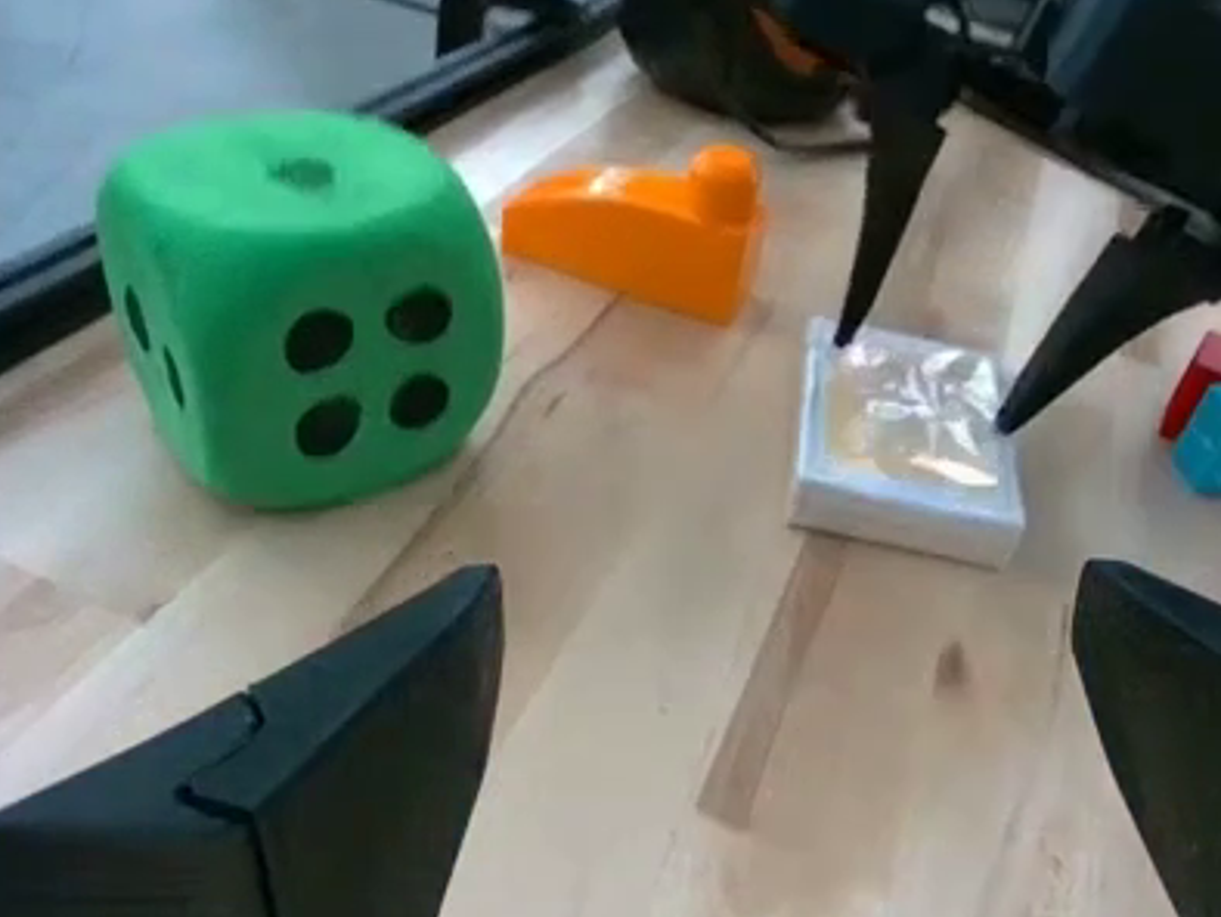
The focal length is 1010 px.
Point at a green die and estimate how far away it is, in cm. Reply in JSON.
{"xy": [289, 227], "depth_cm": 22.1}
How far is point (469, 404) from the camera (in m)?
0.27
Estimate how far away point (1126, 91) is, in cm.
24.6
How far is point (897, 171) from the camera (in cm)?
28.1
